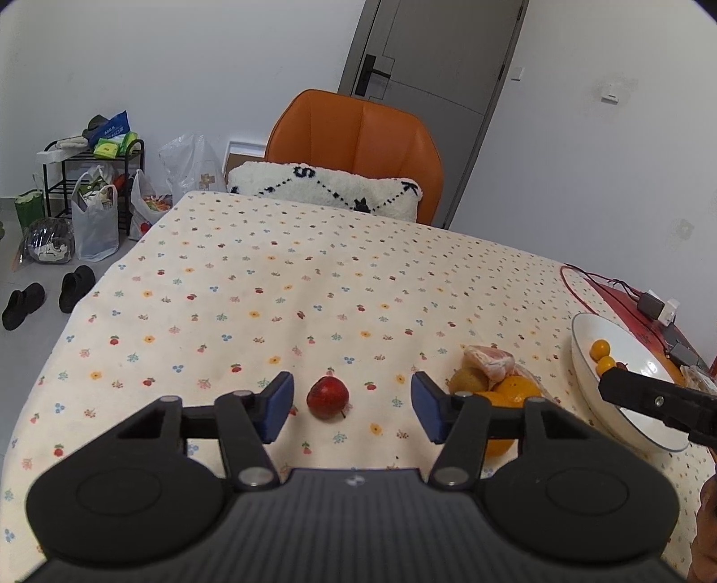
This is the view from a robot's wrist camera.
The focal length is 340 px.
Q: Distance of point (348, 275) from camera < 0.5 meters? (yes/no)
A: Yes.
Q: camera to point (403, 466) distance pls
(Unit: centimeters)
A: 17.1
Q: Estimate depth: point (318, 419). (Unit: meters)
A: 0.184
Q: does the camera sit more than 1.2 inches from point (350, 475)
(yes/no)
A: Yes.
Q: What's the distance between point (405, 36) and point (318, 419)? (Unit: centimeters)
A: 184.0
